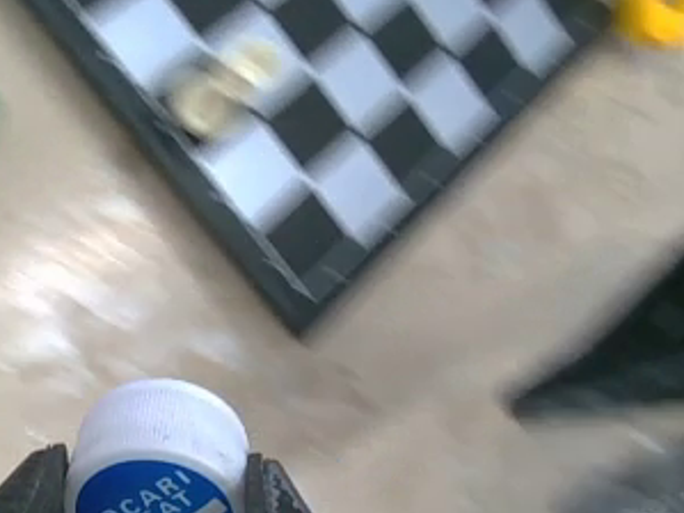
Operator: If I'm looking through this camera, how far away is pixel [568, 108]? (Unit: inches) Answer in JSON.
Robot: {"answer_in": 20.6}
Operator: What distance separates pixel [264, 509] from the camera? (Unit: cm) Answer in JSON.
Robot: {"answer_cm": 11.3}
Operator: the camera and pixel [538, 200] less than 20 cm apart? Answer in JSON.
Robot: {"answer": false}
